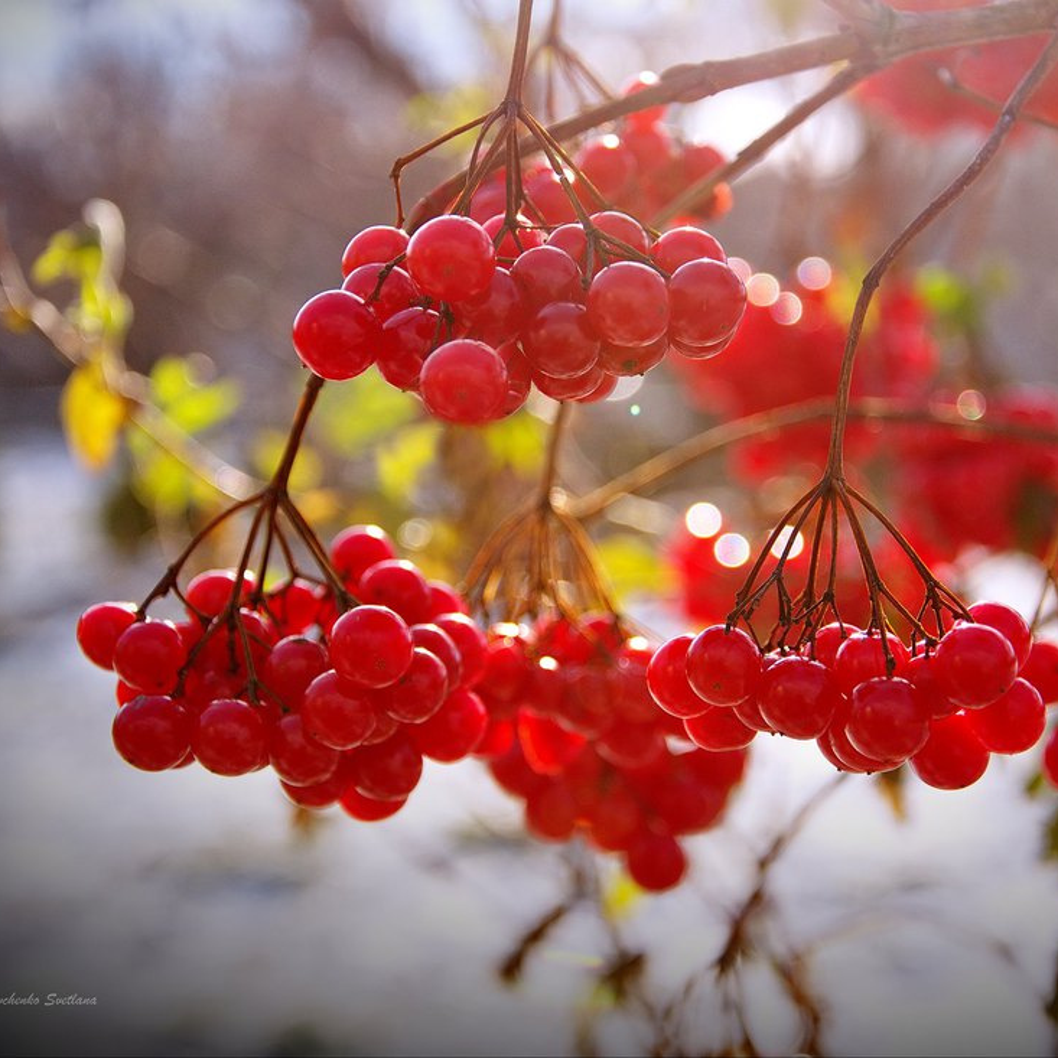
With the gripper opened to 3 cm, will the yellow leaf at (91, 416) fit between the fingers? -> Yes.
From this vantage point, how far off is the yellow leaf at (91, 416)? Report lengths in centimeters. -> 27
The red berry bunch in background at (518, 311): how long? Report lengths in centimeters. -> 5
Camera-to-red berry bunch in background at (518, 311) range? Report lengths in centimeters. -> 14
